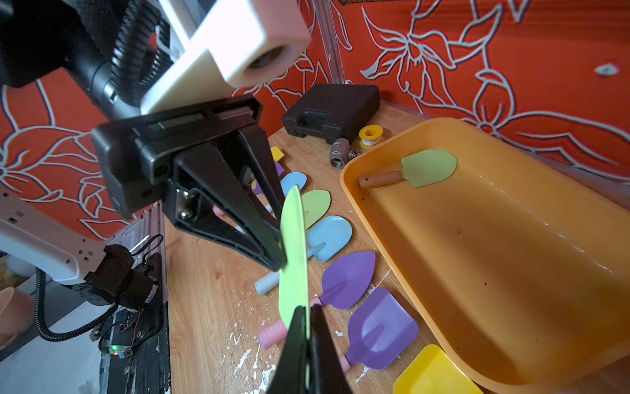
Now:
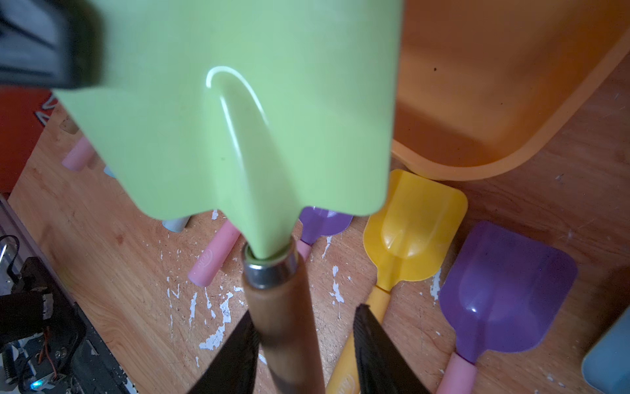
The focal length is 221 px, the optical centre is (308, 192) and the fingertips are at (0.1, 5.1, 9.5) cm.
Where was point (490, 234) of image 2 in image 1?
out of view
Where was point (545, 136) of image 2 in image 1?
[560, 382]
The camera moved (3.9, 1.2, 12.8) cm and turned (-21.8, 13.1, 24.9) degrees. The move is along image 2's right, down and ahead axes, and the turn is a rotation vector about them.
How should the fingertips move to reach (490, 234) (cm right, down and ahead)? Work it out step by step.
Same point in image 1: out of view, so can't triangulate
Depth by eye: about 17.8 cm
Right of the camera: about 14.8 cm
Down from the camera: about 3.2 cm
From the fingertips = (right, down, depth) - fingertips = (14.8, 3.2, 17.8) - (0.1, 5.1, 9.5) = (14.7, -1.9, 8.3) cm
Between the fingers? no
